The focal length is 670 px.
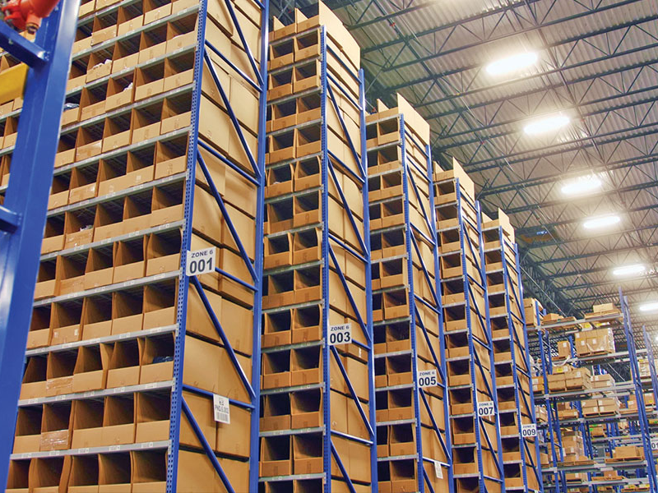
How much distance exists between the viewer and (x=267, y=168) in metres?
9.21

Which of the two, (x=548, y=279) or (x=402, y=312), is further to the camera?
(x=548, y=279)

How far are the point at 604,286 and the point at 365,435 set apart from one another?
78.5 feet

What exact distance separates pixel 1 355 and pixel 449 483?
31.2ft

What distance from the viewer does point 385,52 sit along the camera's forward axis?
698 inches

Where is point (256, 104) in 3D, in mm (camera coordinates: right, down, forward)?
(-864, -1689, 8018)

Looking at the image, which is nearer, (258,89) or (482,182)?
(258,89)

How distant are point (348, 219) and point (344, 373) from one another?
2211mm

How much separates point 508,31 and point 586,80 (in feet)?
10.6

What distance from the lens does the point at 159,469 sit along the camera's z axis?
6.17m

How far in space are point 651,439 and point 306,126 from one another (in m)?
12.3

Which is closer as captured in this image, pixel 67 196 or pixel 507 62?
pixel 67 196

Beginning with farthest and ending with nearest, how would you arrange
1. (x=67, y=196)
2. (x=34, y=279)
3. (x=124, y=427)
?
(x=67, y=196)
(x=124, y=427)
(x=34, y=279)

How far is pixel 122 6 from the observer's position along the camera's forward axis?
26.1 feet

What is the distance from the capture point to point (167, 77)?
7.10m

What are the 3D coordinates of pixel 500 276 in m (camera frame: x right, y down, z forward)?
(4.02, 0.70, 15.58)

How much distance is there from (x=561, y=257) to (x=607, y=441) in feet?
29.4

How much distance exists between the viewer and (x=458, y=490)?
39.9 ft

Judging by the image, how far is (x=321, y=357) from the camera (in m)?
7.82

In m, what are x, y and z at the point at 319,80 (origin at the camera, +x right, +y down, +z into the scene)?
(-0.13, -2.28, 9.17)

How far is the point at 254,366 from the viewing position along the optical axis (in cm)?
681

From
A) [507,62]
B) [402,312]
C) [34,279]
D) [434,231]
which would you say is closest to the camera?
[34,279]

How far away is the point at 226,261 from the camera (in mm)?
6832
